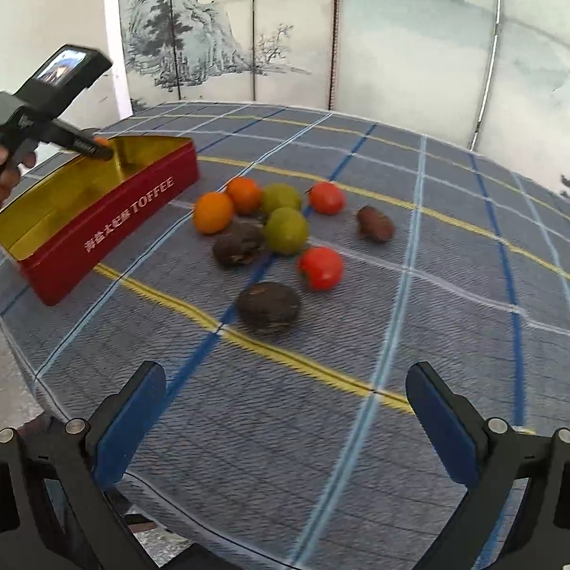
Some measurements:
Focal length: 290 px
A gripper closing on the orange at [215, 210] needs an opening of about 35 millimetres.
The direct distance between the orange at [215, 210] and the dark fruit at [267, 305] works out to 109 millimetres.
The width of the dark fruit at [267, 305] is 39 millimetres.
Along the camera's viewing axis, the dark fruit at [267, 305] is 169 millimetres out.
